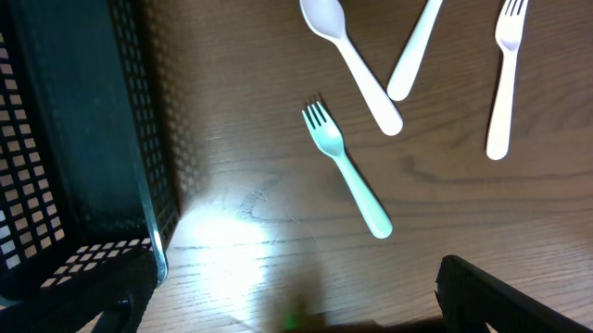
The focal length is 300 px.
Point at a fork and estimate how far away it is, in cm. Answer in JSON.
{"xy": [324, 129], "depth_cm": 28.8}
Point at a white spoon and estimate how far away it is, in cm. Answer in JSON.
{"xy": [377, 100], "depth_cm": 28.4}
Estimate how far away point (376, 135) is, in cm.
29.6
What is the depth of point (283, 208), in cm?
30.7
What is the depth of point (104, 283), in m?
0.075
